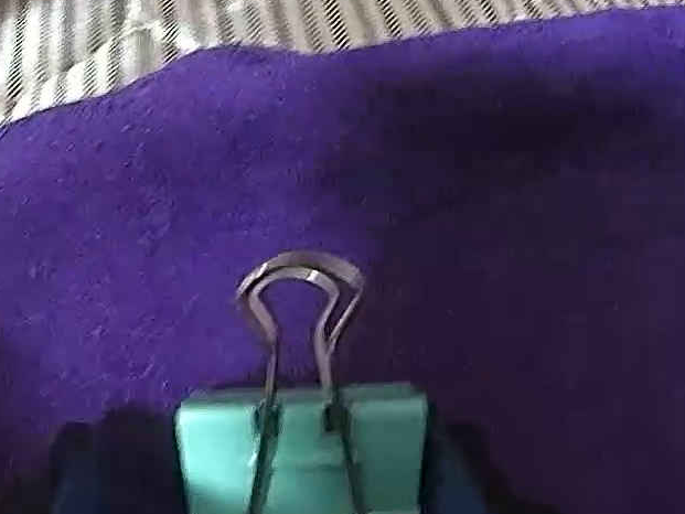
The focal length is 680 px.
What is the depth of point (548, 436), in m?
0.124
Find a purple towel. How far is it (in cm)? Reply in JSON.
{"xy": [611, 237], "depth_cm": 14.3}
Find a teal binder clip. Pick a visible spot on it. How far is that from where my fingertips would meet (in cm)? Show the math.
Where the fingertips would meet: at (267, 441), depth: about 13.1 cm
Teal binder clip: at (323, 461), depth: about 11.0 cm
Forward = object depth - fingertip depth = 11.0 - 13.1 = -2.1 cm
Right of the fingertips: about 1.0 cm
Down from the fingertips: about -0.2 cm
Distance = sqrt(forward^2 + right^2 + down^2) = sqrt((-2.1)^2 + 1.0^2 + (-0.2)^2) = 2.3 cm
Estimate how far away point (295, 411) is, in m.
0.108
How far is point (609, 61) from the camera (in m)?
0.136
